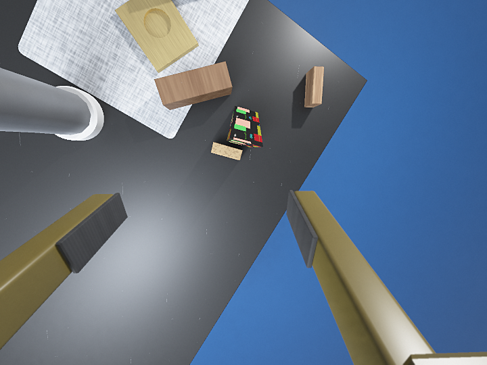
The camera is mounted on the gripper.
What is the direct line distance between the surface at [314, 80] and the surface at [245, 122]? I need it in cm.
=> 16 centimeters
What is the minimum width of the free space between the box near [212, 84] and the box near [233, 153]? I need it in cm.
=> 8 centimeters
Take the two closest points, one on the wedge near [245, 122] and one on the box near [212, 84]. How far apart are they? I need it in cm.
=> 2 centimeters
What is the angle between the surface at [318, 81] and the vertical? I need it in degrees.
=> 90°
